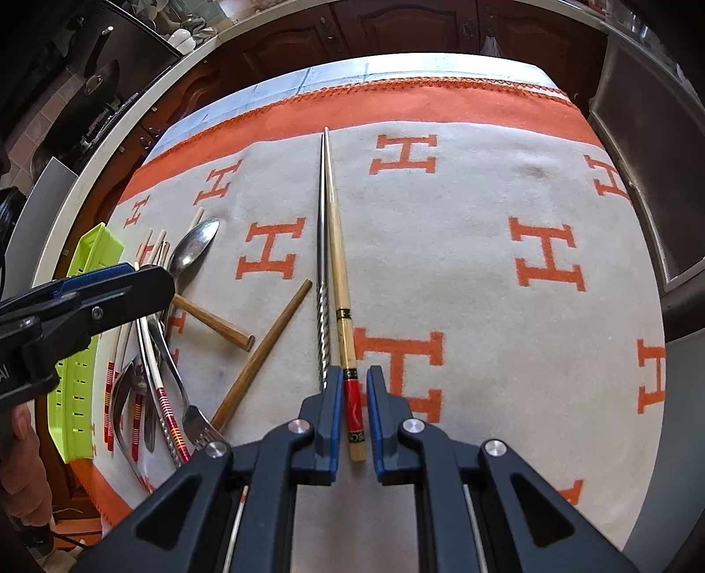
Prompt: Quick one: depth of pixel (408,301)? I need it in cm. Just the number.
Response: 13.7

Prompt: Quick one: depth of pixel (448,401)? I need it in cm. Just the number.
Response: 11.6

Prompt: Quick one: depth of pixel (196,304)? I need it in cm. Just the number.
Response: 17.4

Prompt: Quick one: depth of pixel (307,497)? I need it in cm. Just the number.
Response: 11.6

